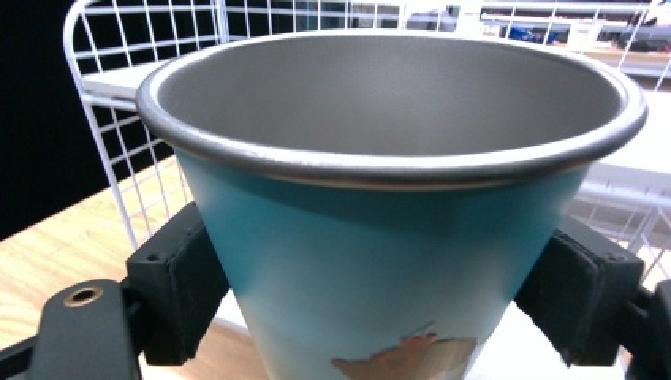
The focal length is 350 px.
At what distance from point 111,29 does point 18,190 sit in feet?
1.866

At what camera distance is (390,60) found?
9.7cm

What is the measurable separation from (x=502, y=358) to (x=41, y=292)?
416 mm

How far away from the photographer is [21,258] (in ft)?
1.205

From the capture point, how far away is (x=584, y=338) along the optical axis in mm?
66

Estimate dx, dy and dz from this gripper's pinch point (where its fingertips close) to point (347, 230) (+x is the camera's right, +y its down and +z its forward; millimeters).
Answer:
(-7, -2, -71)

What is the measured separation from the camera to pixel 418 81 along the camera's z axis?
0.316ft

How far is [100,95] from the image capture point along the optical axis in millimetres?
231

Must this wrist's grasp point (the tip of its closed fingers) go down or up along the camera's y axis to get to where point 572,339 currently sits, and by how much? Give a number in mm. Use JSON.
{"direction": "down", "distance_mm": 23}

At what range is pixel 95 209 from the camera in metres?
0.448

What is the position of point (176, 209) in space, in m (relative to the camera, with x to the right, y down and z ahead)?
(-0.208, 0.026, 0.451)

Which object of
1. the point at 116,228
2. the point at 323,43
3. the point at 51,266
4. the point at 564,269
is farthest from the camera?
the point at 116,228

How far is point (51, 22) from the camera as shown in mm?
897

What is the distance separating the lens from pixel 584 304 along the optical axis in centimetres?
6.4

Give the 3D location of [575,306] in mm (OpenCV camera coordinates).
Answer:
(47, 23, 66)

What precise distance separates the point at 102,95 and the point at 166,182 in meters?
0.304

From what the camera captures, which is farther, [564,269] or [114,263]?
[114,263]

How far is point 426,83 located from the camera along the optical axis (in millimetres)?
95

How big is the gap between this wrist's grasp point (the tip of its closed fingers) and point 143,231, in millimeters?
380

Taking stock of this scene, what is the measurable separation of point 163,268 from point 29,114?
1142 mm

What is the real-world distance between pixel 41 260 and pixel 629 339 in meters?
0.478

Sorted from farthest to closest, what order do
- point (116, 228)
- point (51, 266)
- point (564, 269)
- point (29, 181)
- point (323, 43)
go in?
point (29, 181)
point (116, 228)
point (51, 266)
point (323, 43)
point (564, 269)

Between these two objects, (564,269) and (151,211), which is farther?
(151,211)

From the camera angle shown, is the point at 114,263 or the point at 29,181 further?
the point at 29,181

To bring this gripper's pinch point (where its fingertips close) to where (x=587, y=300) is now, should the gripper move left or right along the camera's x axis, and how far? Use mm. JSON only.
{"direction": "right", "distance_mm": 39}

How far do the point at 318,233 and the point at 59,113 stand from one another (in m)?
1.215

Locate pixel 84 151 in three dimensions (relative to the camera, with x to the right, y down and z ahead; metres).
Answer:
(-0.765, -0.118, 1.044)
